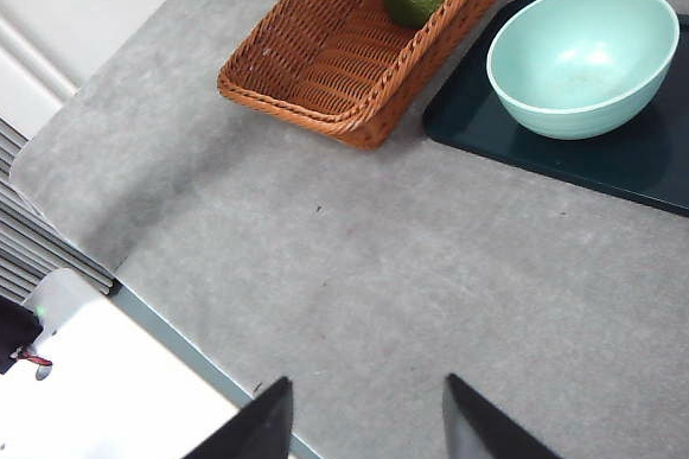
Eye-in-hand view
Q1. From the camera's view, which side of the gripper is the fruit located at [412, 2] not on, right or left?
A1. left

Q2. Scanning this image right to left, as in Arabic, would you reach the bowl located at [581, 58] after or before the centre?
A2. before

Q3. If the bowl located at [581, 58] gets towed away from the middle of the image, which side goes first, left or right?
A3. right

